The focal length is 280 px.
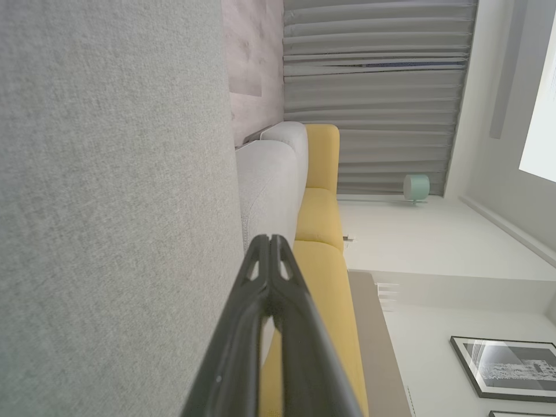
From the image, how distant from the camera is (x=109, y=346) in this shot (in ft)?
0.470

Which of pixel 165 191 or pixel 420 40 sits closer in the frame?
pixel 165 191

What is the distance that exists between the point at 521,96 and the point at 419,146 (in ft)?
3.392

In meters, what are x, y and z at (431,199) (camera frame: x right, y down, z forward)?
(1.903, -0.109, 3.541)

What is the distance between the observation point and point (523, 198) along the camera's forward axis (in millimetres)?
2574

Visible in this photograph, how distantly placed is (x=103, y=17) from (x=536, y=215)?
3236 millimetres

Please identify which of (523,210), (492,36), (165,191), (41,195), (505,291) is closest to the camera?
(41,195)

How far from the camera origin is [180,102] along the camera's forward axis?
0.217 metres

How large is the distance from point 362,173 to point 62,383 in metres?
3.779

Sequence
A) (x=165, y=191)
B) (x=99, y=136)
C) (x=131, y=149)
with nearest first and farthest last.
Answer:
(x=99, y=136) < (x=131, y=149) < (x=165, y=191)

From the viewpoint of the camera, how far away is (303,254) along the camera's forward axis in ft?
5.278

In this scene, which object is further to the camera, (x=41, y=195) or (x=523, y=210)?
(x=523, y=210)

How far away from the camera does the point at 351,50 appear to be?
3245 mm

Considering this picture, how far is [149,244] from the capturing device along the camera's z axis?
17.7 cm

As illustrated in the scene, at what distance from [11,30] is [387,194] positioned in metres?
3.915

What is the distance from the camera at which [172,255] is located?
0.205 metres

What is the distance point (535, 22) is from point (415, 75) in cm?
106.8

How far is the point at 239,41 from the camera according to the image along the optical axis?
1.613m

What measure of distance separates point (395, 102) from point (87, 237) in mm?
3751

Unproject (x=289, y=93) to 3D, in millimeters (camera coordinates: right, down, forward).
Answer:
(144, -1393, 3480)

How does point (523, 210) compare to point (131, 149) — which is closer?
point (131, 149)

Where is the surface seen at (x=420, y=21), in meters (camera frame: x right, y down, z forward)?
(1.523, -2.002, 3.069)

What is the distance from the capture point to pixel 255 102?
203.1 cm
